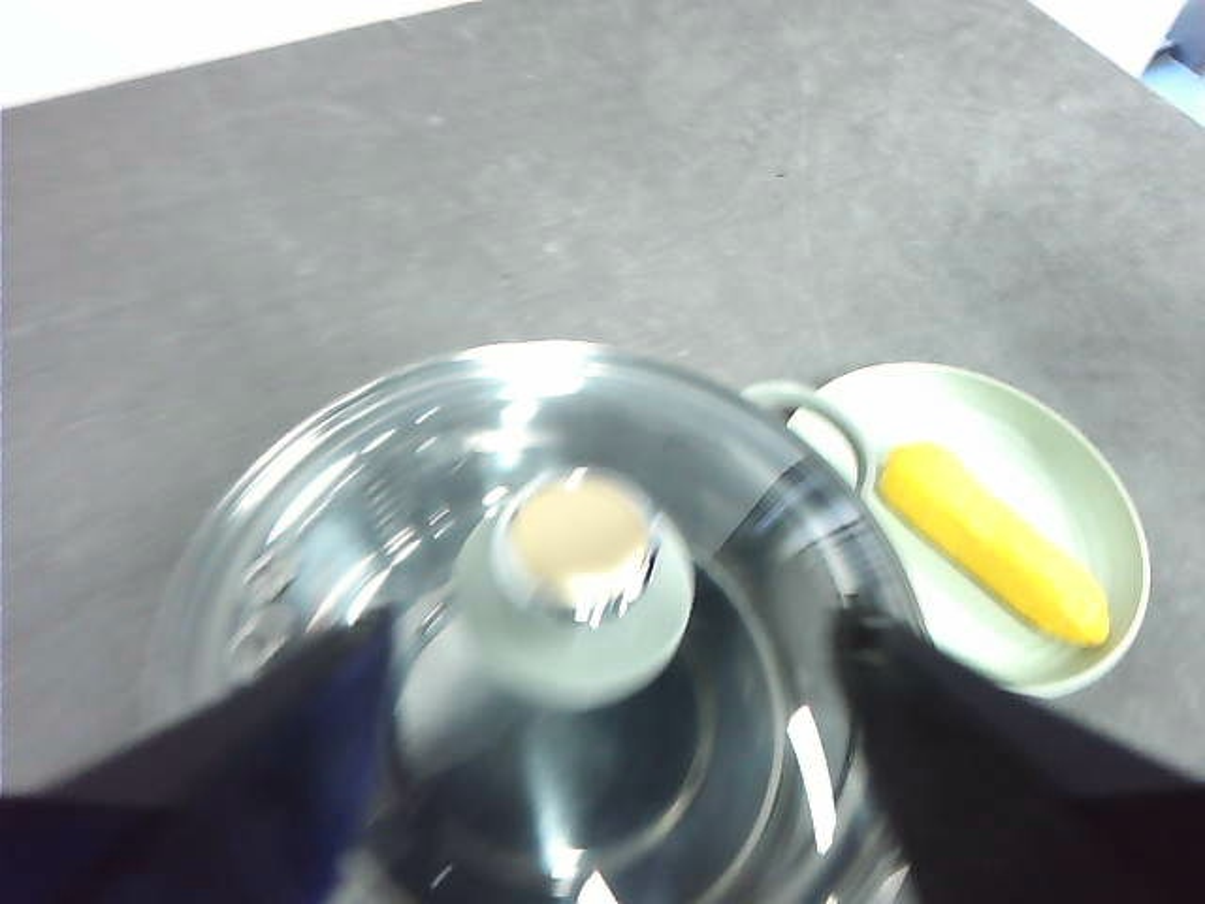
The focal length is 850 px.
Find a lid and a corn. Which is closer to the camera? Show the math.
Lid: at (612, 560), depth ~ 22.9 cm
Corn: at (927, 484), depth ~ 44.9 cm
Comparison: 22.9 < 44.9
Closer to the camera: lid
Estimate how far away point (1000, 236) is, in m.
0.615
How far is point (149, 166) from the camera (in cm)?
56.9
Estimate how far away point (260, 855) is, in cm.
8.9
